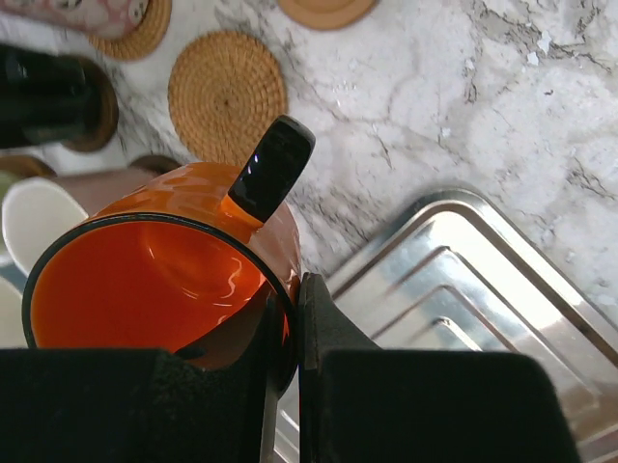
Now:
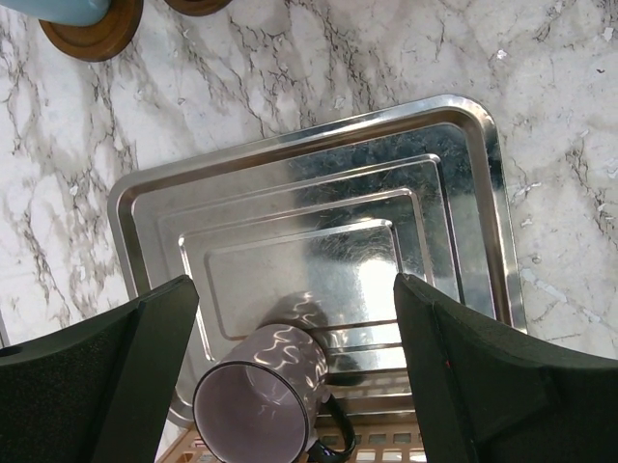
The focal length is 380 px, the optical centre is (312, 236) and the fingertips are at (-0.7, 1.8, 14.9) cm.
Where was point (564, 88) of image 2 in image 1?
[524, 126]
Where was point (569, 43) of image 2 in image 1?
[502, 88]
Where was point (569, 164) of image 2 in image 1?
[577, 186]
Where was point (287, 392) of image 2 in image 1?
out of view
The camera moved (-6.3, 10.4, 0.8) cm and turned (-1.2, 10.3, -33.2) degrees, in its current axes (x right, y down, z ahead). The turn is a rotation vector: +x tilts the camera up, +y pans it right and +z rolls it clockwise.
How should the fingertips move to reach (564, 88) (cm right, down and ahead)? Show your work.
Same point in image 1: (524, 126)
Lens distortion: small
Without the rotation = (524, 126) rotated by (1.2, -10.3, 33.2) degrees = (470, 233)
Disparity in y = 233 - 88 = 145 px
Pixels from centre = 233 - 236 = -3 px
Depth = (focal length * move down - pixels from centre * move ahead) / disparity = (380 * 10.4 - (-3) * 0.8) / 145 = (3952 - (-2.4)) / 145 = 3954.4 / 145 = 27.3 cm
Right of the camera: about 18.4 cm
Down from the camera: about -10.8 cm
Offset = (right, down, depth) - fingertips = (18.4, -10.8, 27.3) - (-0.7, 1.8, 14.9) = (19.1, -12.6, 12.4) cm
Between the fingers? no
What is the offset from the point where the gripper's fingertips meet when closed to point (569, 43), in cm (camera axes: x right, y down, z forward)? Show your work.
Same point in image 1: (502, 88)
Lens distortion: small
Without the rotation = (502, 88) rotated by (1.2, -10.3, 33.2) degrees = (474, 192)
Disparity in y = 192 - 43 = 149 px
Pixels from centre = 192 - 236 = -44 px
Depth = (focal length * move down - pixels from centre * move ahead) / disparity = (380 * 10.4 - (-44) * 0.8) / 149 = (3952 - (-35.2)) / 149 = 3987.2 / 149 = 26.8 cm
Right of the camera: about 18.4 cm
Down from the camera: about -13.8 cm
Offset = (right, down, depth) - fingertips = (18.4, -13.8, 26.8) - (-0.7, 1.8, 14.9) = (19.1, -15.6, 11.9) cm
Between the fingers? no
